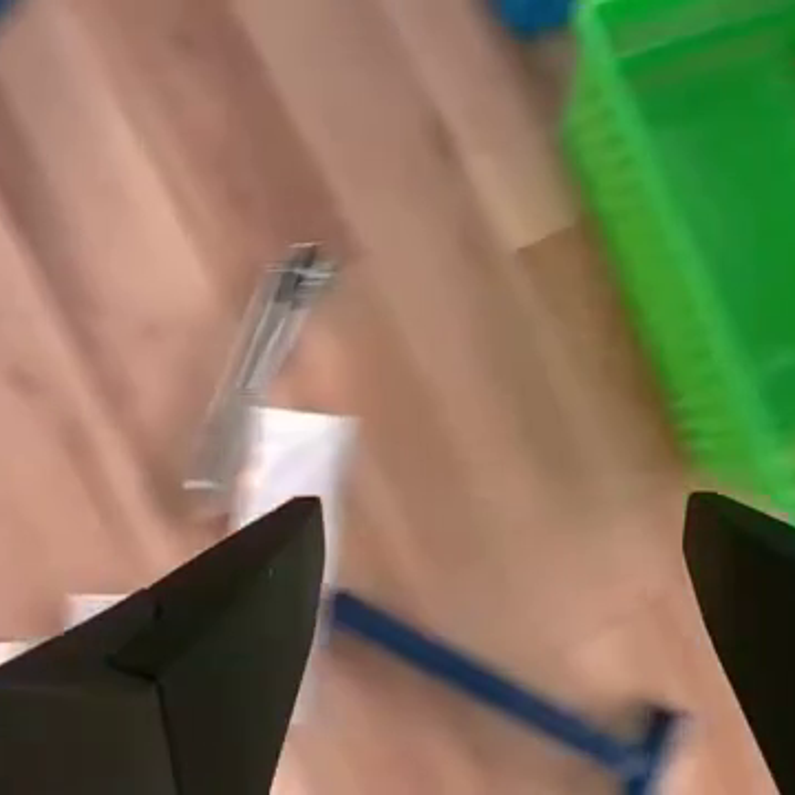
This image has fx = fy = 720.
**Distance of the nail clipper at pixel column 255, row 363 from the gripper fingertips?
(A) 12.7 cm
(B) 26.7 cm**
A

